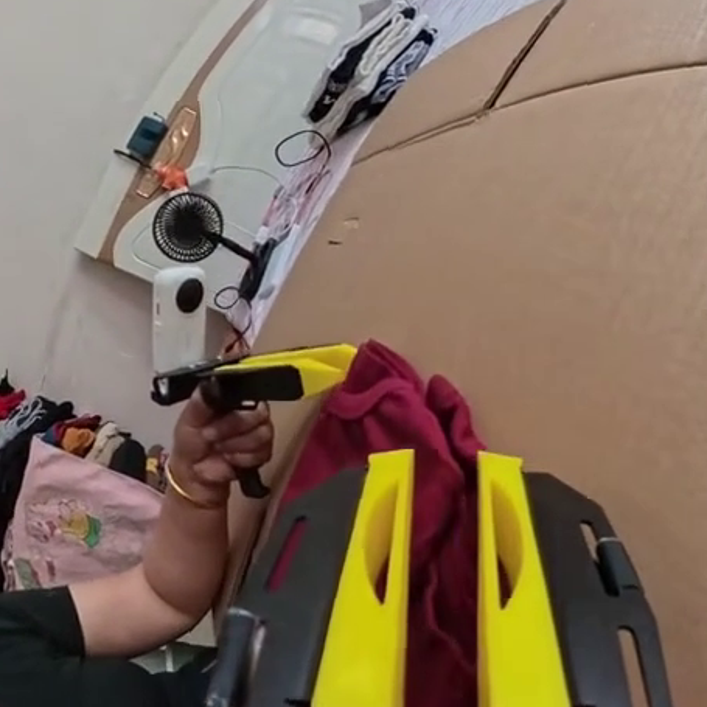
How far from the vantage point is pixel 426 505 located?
23.7cm

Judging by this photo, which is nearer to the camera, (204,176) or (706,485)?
(706,485)

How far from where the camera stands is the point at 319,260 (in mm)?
962

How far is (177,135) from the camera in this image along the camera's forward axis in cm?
173.7

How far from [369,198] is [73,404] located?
188.9 cm

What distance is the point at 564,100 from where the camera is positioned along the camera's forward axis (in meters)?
0.407

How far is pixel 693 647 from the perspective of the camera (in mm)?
114

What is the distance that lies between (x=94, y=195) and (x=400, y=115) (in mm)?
1522

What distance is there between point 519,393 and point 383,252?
1.319ft

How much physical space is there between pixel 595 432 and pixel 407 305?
30.1 centimetres

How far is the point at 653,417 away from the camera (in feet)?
0.613

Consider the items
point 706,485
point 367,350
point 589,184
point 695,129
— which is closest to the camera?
point 706,485

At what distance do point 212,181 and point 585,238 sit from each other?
5.815 feet

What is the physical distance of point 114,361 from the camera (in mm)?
2019

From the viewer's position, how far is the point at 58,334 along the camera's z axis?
6.285ft

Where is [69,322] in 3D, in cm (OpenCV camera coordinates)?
(-135.9, -21.1, 191.8)

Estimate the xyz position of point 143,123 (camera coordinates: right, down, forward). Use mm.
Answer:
(-915, -1008, 1706)

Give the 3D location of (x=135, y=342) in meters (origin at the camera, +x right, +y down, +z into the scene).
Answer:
(-1.046, -0.092, 2.029)

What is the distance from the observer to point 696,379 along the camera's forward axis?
0.174m

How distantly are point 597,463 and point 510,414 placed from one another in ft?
0.266

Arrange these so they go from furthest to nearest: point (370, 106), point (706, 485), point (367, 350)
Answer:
point (370, 106), point (367, 350), point (706, 485)

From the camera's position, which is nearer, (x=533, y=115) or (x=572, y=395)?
(x=572, y=395)

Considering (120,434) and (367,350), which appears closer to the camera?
(367,350)
